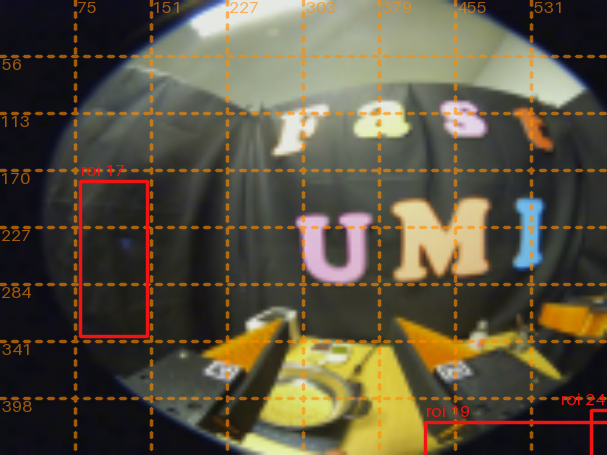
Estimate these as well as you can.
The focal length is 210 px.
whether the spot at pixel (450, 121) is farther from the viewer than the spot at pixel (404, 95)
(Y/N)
N

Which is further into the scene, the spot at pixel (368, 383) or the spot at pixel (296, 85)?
the spot at pixel (296, 85)

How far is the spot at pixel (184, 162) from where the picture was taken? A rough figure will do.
approximately 28 inches

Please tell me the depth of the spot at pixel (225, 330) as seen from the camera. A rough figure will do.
approximately 31 inches

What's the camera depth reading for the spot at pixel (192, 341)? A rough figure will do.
approximately 25 inches

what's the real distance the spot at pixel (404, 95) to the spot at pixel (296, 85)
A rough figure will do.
approximately 25 inches

